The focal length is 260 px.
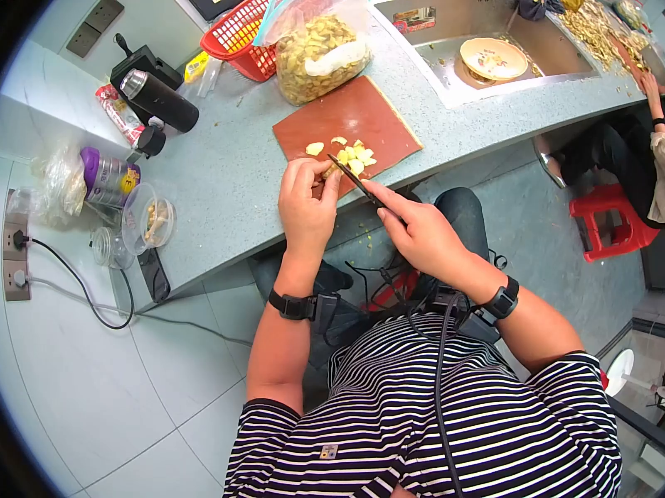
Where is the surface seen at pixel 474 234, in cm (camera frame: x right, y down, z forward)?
(34.1, -3.5, 54.9)

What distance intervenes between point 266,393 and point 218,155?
0.45m

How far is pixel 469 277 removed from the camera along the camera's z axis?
0.942ft

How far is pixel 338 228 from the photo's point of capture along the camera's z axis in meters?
1.17

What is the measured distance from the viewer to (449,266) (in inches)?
11.60

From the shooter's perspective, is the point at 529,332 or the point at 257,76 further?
the point at 257,76

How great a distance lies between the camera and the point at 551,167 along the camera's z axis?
944 mm

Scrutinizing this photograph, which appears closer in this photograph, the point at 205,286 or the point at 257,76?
the point at 257,76

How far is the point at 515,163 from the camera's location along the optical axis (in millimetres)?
1025

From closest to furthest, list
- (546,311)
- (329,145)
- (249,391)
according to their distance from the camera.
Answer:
(546,311), (249,391), (329,145)

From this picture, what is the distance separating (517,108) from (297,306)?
0.54 m

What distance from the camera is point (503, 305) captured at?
0.876ft

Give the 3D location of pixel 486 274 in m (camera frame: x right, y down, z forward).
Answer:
(0.197, 0.034, 0.284)

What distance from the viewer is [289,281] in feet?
1.23

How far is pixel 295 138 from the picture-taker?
0.41m

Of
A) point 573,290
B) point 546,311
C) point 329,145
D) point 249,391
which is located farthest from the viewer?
point 573,290

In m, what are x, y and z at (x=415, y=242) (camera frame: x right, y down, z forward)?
(0.102, -0.007, 0.304)

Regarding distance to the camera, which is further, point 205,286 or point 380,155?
point 205,286

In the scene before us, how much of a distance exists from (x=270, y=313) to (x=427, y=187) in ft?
3.21

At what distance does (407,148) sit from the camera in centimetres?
37.3

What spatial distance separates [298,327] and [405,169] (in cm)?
30.2

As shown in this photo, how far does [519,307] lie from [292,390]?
0.36 meters

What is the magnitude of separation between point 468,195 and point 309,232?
0.46 metres
